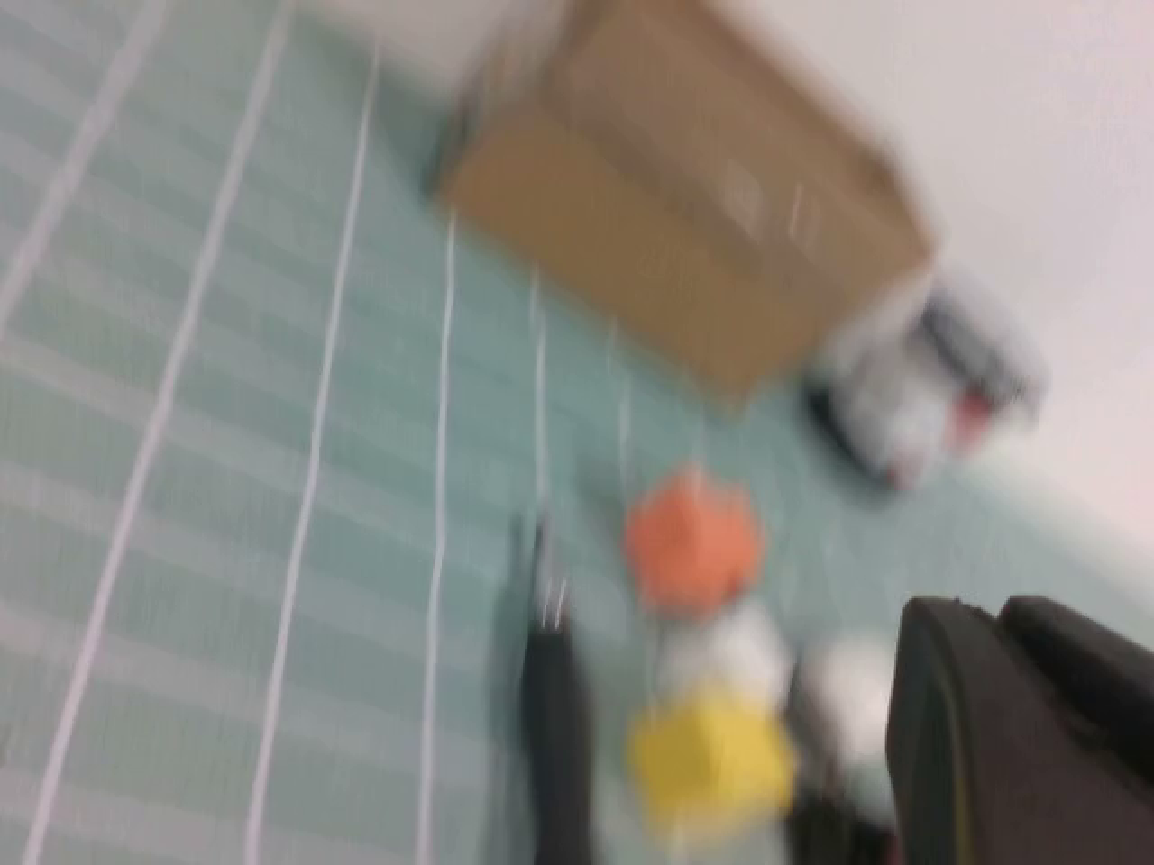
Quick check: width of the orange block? 59 mm
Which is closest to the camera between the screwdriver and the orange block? The screwdriver
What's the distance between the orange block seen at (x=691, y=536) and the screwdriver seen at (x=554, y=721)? 100 mm
